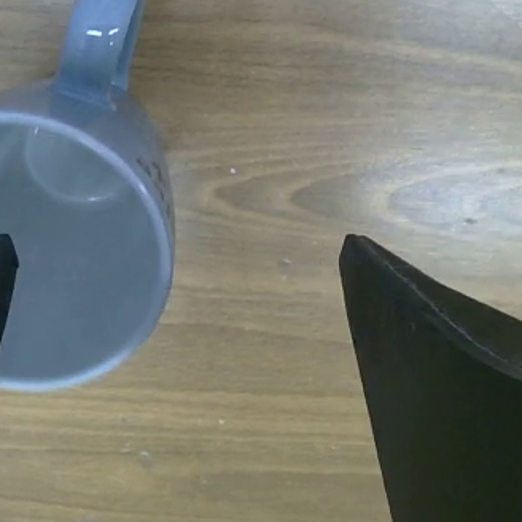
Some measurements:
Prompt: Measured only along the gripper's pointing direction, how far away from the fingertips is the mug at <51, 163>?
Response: That'd be 2.3 inches.

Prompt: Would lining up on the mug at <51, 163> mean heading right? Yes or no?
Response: no

